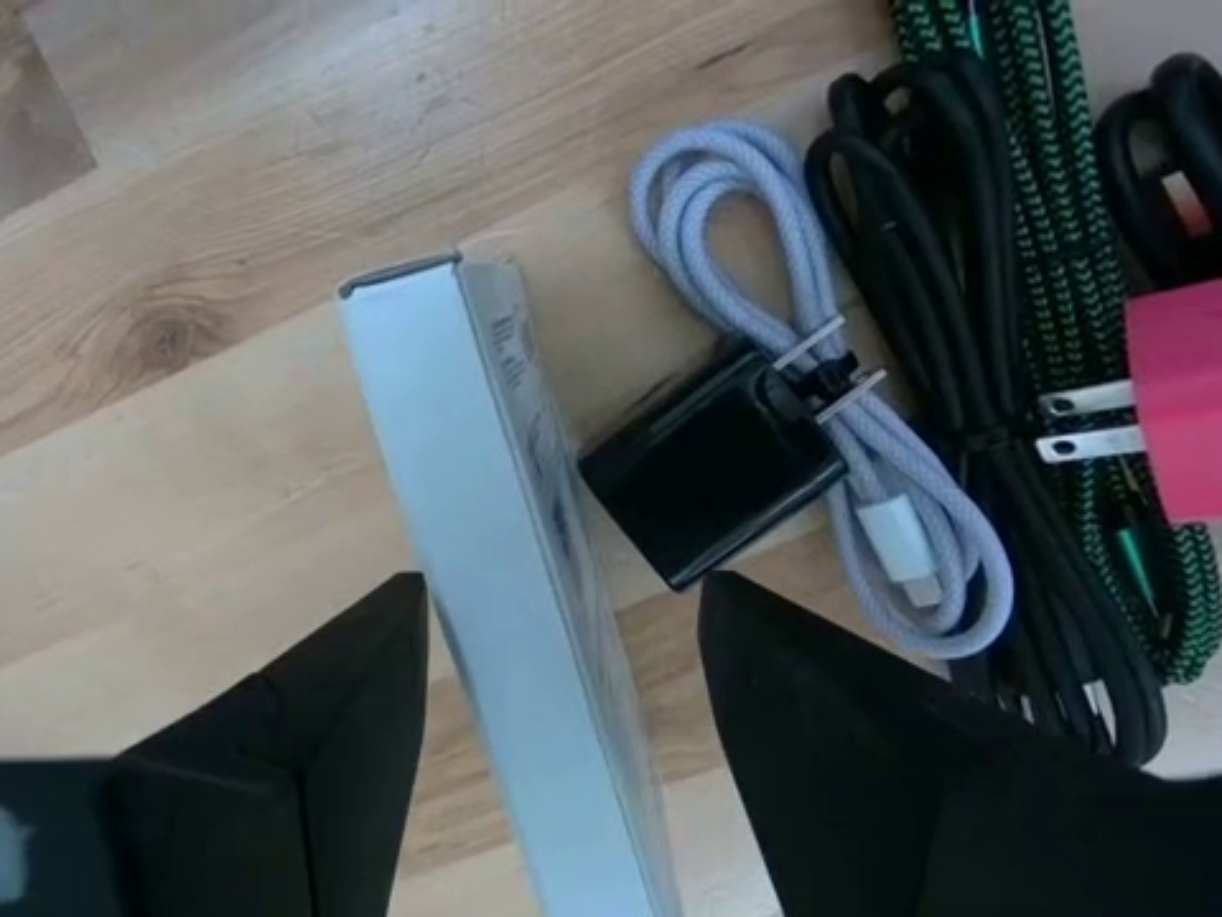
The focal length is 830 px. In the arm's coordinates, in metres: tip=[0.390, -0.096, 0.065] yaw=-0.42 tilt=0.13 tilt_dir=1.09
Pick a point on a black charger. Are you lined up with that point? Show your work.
Black charger: at (709, 472)
Spot straight below the gripper: (573, 610)
Offset right in the image ≈ 0.028 m
Offset up in the image ≈ 0.009 m
Image right, in the arm's axes = (cos(yaw), sin(yaw)) = (cos(-0.42), sin(-0.42)) = (0.913, -0.408)
Image up, in the arm's axes = (-sin(yaw), cos(yaw)) = (0.408, 0.913)
Move = offset right × image right + offset up × image up = 0.028 × (0.913, -0.408) + 0.009 × (0.408, 0.913) = (0.029, -0.003) m
New position = tip + move = (0.390, -0.096) + (0.029, -0.003) = (0.419, -0.099) m
Length of the move = √(0.029² + (-0.003)²) = 0.029 m
Lined up (within 0.02 m)? 0.029 ≥ 0.02, so no
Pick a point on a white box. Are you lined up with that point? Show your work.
White box: at (505, 561)
Spot straight below the gripper: (573, 610)
Offset right in the image ≈ -0.009 m
Offset up in the image ≈ 0.011 m
Image right, in the arm's axes = (cos(yaw), sin(yaw)) = (cos(-0.42), sin(-0.42)) = (0.913, -0.408)
Image up, in the arm's axes = (-sin(yaw), cos(yaw)) = (0.408, 0.913)
Move = offset right × image right + offset up × image up = -0.009 × (0.913, -0.408) + 0.011 × (0.408, 0.913) = (-0.004, 0.014) m
New position = tip + move = (0.390, -0.096) + (-0.004, 0.014) = (0.386, -0.082) m
Length of the move = √((-0.004)² + 0.014²) = 0.015 m
Lined up (within 0.02 m)? 0.015 < 0.02, so yes
